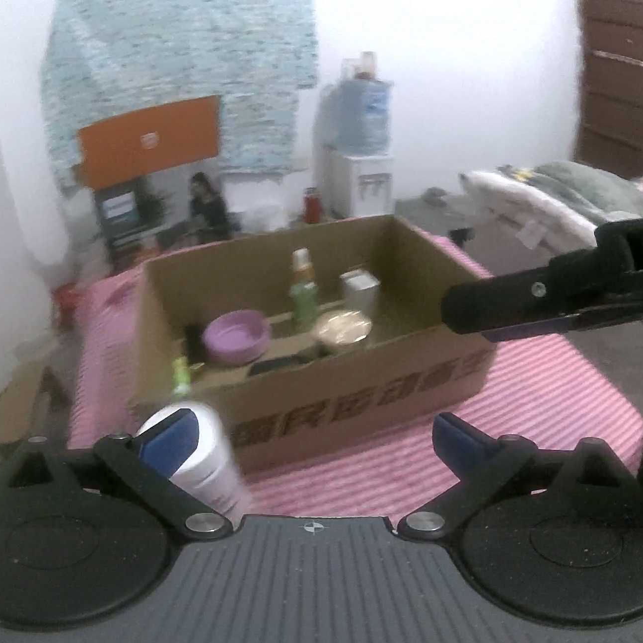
Which way should the gripper drift, right or left, to bump into the white bottle at x=205, y=462? -> left
Along the image's horizontal, which way should someone push the white bottle at x=205, y=462 to move it toward the green spray bottle at x=302, y=293, right or left? -> right
